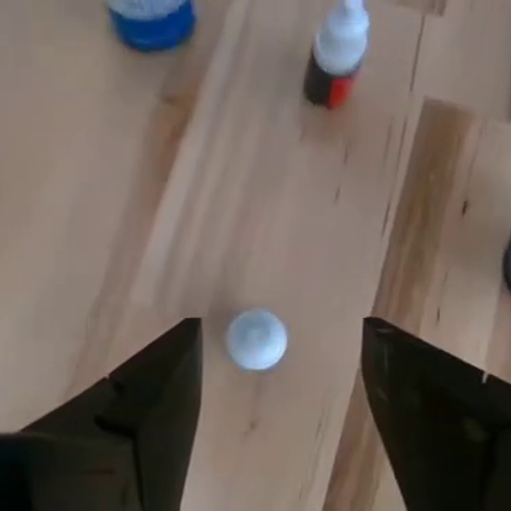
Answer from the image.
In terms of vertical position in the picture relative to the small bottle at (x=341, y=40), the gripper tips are further down.
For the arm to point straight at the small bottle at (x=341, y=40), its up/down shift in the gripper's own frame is 69 mm up.
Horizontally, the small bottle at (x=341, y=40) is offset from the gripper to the right.
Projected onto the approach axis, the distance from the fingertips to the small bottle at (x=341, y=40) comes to 69 mm.
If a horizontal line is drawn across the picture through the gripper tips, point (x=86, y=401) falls below it.
